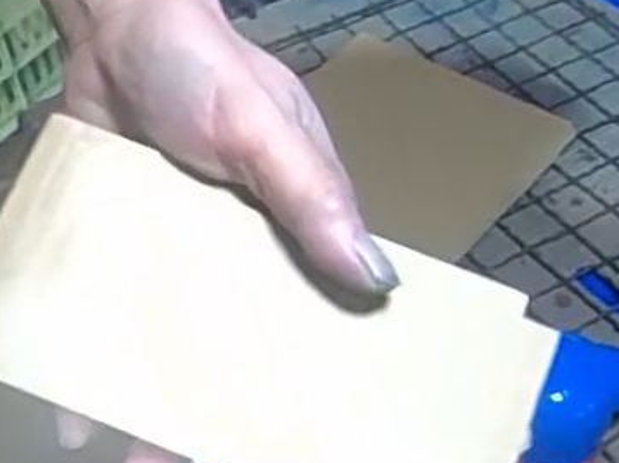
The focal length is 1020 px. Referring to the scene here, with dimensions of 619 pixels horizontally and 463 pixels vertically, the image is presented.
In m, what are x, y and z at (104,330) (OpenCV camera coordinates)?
(-0.056, 0.027, 0.278)

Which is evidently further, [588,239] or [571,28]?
[571,28]

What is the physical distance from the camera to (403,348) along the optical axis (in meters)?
0.283

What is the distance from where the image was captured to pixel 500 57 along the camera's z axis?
3.346ft

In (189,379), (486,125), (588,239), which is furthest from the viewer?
(486,125)

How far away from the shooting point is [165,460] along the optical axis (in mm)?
276

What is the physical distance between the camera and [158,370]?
275 mm

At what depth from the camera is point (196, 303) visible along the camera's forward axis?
284mm

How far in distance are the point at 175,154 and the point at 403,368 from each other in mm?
90

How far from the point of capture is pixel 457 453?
27.2 cm

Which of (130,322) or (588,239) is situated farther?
(588,239)

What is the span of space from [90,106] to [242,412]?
0.111 m

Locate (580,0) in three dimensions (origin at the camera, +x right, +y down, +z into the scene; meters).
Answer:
(0.285, -0.242, 1.077)

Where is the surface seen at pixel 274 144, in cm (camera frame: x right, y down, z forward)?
(-1.0, -2.4, 27.9)

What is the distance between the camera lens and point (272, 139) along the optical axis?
0.279 m

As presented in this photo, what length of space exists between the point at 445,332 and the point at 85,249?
10.3 centimetres

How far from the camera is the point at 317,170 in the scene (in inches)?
10.88

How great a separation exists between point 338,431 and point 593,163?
2.244 feet

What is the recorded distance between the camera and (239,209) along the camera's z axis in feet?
0.962

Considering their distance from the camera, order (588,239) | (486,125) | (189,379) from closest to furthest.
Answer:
1. (189,379)
2. (588,239)
3. (486,125)

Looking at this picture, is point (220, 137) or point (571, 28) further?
point (571, 28)

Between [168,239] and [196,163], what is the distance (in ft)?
0.076

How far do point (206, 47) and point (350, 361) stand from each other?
0.097 m
